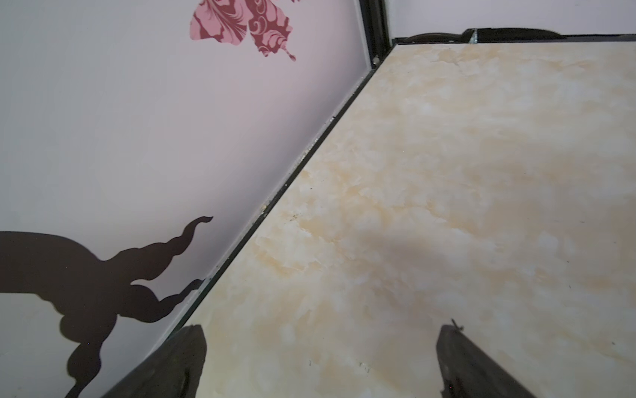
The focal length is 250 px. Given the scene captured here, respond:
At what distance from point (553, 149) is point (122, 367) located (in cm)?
49.0

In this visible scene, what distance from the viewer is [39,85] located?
18.8cm

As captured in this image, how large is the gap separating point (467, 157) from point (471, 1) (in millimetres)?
251

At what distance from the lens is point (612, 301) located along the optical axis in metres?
0.160

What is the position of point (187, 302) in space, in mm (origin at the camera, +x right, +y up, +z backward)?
(-158, -117, -302)

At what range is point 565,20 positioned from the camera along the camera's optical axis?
12.20 inches

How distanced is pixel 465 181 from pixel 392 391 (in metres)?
0.176

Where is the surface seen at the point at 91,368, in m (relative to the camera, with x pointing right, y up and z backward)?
(-0.245, -0.171, -0.266)

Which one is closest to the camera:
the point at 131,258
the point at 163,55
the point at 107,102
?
the point at 107,102

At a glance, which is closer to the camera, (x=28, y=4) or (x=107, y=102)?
(x=28, y=4)

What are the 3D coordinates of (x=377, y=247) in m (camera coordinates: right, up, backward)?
(0.054, -0.042, -0.232)

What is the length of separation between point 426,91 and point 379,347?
0.283m

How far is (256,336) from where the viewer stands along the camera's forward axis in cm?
22.6

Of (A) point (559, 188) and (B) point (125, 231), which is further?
(B) point (125, 231)

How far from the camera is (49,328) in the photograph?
0.761ft

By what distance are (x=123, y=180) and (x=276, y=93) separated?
20.4 cm

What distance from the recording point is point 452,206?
0.751 ft

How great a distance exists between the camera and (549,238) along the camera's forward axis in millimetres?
189

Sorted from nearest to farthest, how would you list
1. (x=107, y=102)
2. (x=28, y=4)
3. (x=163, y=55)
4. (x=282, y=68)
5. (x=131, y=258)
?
(x=28, y=4) → (x=107, y=102) → (x=163, y=55) → (x=131, y=258) → (x=282, y=68)

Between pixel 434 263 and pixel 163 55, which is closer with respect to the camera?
pixel 434 263

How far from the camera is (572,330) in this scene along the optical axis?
15.9cm

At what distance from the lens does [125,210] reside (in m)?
0.251

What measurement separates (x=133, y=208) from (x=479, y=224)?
328mm
